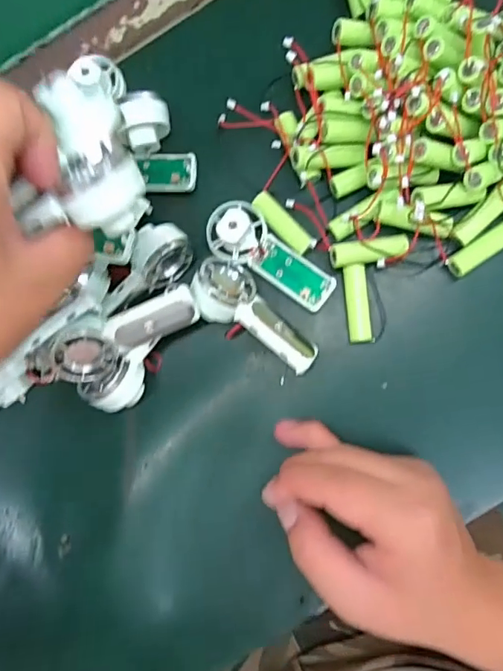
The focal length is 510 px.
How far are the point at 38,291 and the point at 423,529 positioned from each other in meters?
0.210

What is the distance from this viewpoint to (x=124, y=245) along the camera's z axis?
0.315 meters

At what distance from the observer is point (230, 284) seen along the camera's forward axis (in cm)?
32.6

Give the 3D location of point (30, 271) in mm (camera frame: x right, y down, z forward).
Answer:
(-94, -27, 215)

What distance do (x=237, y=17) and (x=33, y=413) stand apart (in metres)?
0.321

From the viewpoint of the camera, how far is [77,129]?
0.235m

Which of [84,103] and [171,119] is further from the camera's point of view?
[171,119]

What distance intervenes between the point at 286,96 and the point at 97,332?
208mm

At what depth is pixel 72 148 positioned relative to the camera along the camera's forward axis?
0.779ft

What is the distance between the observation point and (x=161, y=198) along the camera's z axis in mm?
355

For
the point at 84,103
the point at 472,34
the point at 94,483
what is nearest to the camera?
the point at 84,103

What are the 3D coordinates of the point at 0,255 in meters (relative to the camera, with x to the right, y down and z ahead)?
(-0.099, -0.032, 0.201)

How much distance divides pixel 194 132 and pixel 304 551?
28.1 centimetres

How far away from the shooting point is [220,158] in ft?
1.162

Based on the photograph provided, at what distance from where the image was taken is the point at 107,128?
0.787 ft

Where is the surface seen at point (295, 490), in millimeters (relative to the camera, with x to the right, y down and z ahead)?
(24, 84, 274)

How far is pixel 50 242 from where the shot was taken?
226 millimetres

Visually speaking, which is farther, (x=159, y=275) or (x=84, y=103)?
(x=159, y=275)

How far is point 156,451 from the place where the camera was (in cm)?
34.8

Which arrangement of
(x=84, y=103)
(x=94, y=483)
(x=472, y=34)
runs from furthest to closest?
(x=94, y=483)
(x=472, y=34)
(x=84, y=103)

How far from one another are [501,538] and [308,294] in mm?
319

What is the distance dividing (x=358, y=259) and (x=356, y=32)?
14.8 cm
